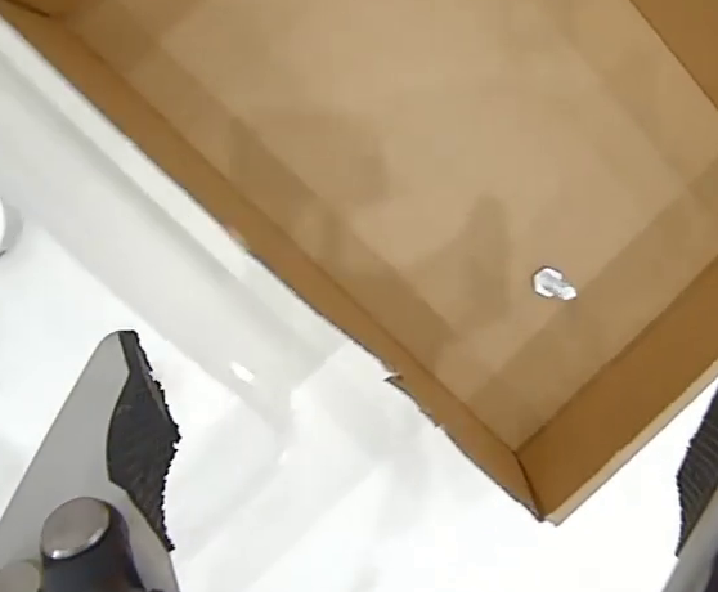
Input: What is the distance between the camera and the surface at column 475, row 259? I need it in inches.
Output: Somewhere near 12.2 inches.
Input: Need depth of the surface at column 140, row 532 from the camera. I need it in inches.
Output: 3.4 inches, roughly.
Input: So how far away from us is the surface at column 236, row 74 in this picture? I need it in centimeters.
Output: Approximately 30.0 centimeters.
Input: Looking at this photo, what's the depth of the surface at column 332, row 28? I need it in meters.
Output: Close to 0.295 meters.
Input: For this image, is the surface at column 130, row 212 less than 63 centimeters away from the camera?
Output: yes
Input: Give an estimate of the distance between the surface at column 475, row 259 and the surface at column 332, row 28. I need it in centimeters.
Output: Approximately 12.8 centimeters.
